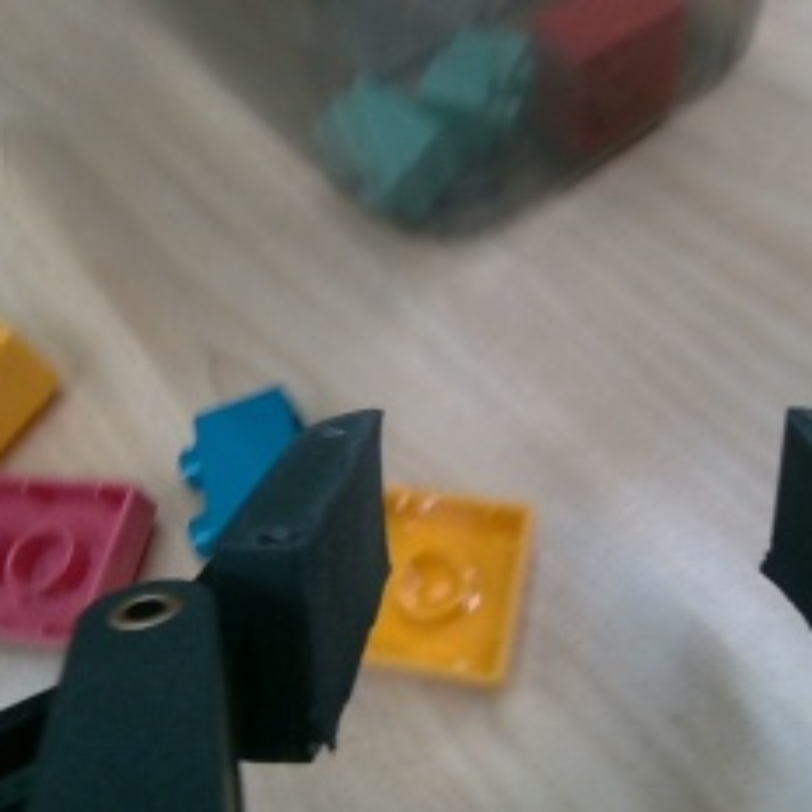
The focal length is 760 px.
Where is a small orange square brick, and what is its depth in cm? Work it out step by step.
Pixel: (453, 579)
Edge pixels: (436, 677), (463, 493)
Apparent span = sqrt((463 - 436)**2 + (677 - 493)**2) = 186 px
True span ~ 3.3 cm
Depth = focal length * true span / apparent span = 760 * 3.3 / 186 = 13.5 cm
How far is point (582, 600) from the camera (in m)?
0.142
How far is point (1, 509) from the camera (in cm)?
15.4
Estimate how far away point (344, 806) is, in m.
0.128
